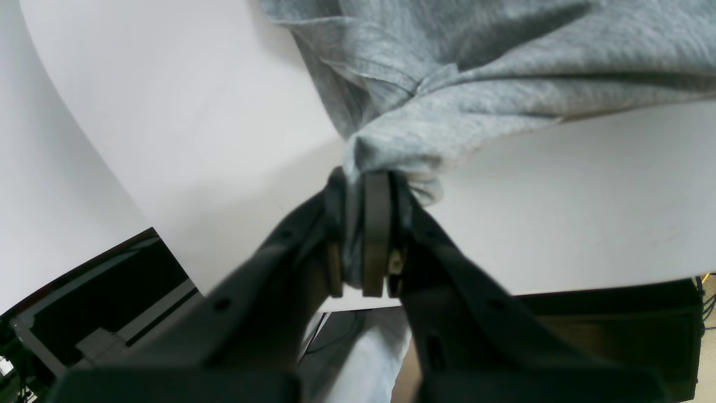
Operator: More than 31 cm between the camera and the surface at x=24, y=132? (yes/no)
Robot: Yes.
